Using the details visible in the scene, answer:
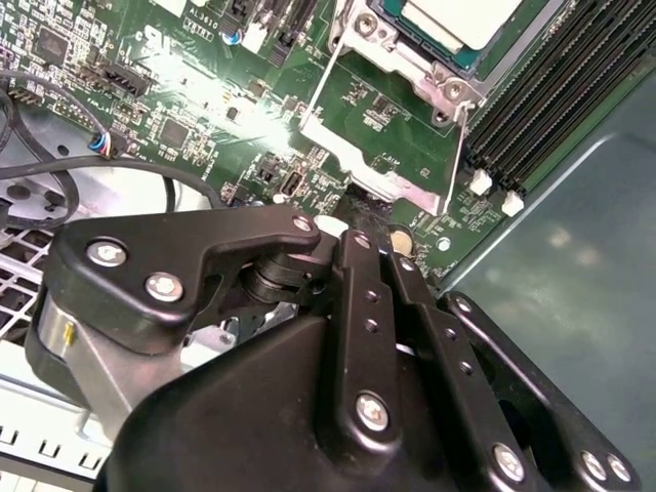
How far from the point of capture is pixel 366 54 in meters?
0.165

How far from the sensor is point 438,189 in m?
0.203

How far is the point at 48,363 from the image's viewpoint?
77 millimetres

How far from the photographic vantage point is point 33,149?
0.187 meters

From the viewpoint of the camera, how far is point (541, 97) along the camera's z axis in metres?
0.177

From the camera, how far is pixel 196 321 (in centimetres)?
9.3

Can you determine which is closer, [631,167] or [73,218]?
[631,167]

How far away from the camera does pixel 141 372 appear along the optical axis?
0.068 m

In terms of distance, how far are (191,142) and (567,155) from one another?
179 mm

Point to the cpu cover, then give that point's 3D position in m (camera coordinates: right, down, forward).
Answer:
[405, 183], at (0.038, -0.029, 0.198)

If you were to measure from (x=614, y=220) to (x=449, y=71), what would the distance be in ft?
0.292

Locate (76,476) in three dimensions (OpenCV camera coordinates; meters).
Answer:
(-0.123, 0.114, 0.198)

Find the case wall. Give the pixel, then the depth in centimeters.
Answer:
(575,267), 16.4 centimeters

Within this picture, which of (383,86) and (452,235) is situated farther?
(452,235)

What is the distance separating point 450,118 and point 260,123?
86mm

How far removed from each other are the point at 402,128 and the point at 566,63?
0.072 meters

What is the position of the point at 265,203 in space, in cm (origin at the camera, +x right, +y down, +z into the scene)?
(-3.1, -2.1, 21.0)

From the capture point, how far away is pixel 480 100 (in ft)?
0.582
